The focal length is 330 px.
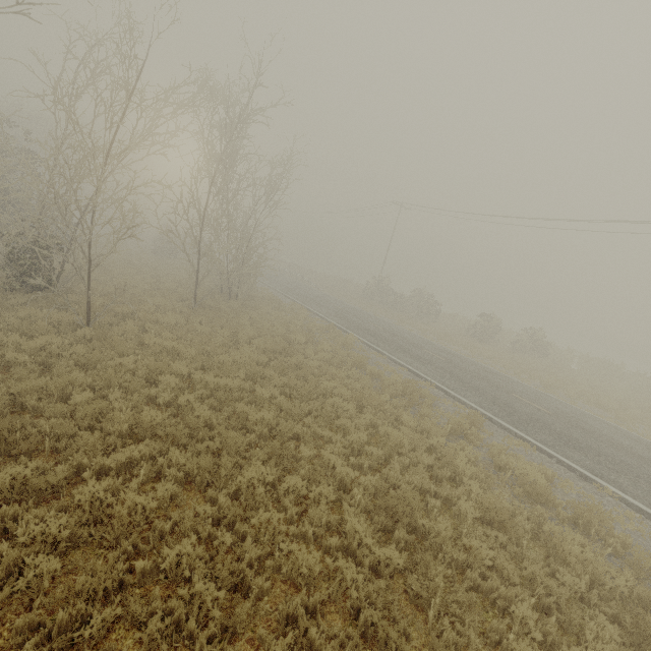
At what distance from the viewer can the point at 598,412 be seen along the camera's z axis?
16.7 metres

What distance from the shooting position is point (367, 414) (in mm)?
9797

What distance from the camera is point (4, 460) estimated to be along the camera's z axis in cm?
579

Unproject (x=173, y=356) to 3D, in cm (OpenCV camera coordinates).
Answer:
(-529, 108, 1132)

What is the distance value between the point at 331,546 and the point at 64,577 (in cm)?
376

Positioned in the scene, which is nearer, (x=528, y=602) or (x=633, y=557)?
(x=528, y=602)

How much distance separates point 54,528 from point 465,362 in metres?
19.3

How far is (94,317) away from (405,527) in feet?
44.1

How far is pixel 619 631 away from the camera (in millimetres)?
5020

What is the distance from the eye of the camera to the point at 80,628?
3.76m

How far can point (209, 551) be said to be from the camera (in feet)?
16.0

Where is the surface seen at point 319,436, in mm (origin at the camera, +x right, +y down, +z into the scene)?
(-149, 2970, 8680)

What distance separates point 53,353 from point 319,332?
12.5m

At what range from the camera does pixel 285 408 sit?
9.01 meters

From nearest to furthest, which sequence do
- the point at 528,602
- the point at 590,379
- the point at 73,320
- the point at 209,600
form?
the point at 209,600 → the point at 528,602 → the point at 73,320 → the point at 590,379

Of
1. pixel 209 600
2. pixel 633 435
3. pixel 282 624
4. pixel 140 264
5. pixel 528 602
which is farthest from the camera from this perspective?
pixel 140 264

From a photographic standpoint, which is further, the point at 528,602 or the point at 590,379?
the point at 590,379

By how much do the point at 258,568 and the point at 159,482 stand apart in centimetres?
253

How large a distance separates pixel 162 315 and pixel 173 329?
2.58 metres

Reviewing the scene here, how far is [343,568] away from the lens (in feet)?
15.5

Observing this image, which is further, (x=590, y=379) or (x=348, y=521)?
(x=590, y=379)
